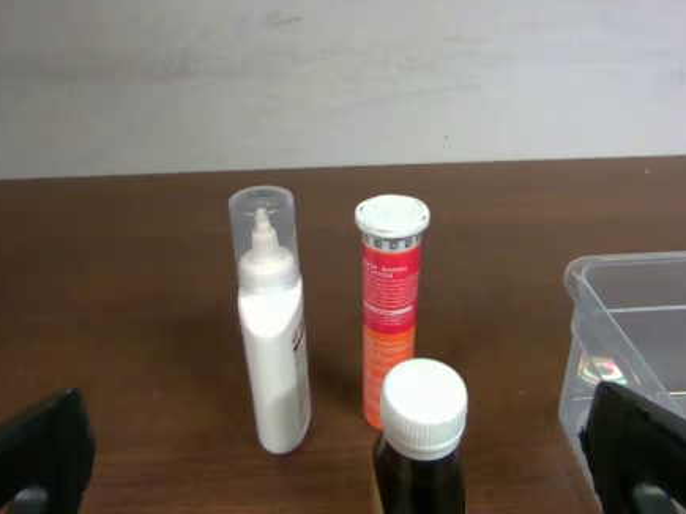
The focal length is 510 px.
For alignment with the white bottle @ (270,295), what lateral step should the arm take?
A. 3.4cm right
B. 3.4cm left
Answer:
B
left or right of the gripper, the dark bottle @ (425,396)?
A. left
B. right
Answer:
B
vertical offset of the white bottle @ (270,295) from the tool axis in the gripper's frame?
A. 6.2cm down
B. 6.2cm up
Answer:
A
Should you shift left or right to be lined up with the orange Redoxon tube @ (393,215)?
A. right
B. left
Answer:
A
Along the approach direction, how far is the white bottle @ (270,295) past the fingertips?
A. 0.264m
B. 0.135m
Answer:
B
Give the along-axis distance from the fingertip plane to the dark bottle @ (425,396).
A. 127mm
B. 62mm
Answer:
B
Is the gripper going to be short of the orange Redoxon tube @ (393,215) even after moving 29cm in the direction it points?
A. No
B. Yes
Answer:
A
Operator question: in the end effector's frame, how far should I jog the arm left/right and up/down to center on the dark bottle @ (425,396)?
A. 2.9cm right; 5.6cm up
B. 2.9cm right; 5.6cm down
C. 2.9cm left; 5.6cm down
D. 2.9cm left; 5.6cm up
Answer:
B
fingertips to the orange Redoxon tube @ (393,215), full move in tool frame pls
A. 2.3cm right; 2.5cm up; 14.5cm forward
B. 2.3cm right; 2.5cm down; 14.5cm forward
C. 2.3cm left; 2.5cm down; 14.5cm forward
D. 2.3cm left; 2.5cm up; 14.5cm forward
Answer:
B
